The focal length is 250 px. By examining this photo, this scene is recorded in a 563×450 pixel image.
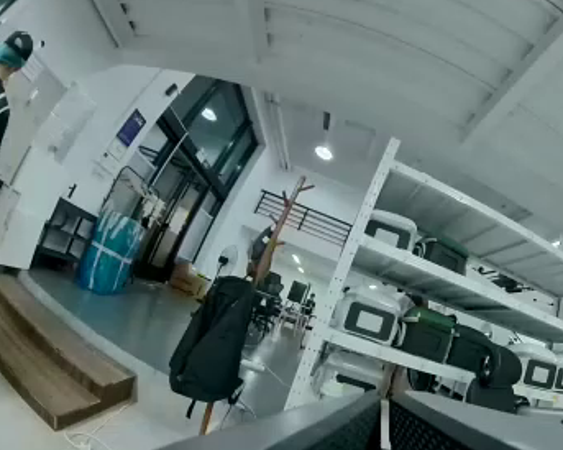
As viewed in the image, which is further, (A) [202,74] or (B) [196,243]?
(B) [196,243]

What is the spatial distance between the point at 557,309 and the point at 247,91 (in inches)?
265.28

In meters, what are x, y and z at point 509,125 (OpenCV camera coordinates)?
(1.626, -0.879, 1.337)

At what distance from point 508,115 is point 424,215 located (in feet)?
3.607

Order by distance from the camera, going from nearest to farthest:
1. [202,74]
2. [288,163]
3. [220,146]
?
[202,74] → [220,146] → [288,163]

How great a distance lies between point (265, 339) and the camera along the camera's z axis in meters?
3.972

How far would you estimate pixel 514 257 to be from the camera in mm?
1138

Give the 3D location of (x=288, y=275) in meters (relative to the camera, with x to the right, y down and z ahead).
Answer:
(0.162, 1.527, 7.741)

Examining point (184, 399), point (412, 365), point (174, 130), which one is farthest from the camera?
point (174, 130)

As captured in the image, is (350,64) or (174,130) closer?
(350,64)

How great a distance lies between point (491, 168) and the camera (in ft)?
5.477

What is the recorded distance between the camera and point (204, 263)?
6.377 metres

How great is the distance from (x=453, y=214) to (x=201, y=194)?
5.607m

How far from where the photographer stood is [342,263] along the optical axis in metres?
0.981

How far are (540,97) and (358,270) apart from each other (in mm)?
1782

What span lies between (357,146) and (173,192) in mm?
4320

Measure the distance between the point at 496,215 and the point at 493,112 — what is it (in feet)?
2.814

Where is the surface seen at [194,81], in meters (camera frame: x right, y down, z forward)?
(-1.700, -2.586, 4.567)

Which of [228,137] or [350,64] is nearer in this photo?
[350,64]

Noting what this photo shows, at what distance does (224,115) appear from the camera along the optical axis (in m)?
5.797

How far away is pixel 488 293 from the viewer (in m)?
0.830

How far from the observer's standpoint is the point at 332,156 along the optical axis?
7059 mm

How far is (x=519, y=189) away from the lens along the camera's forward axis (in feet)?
5.304
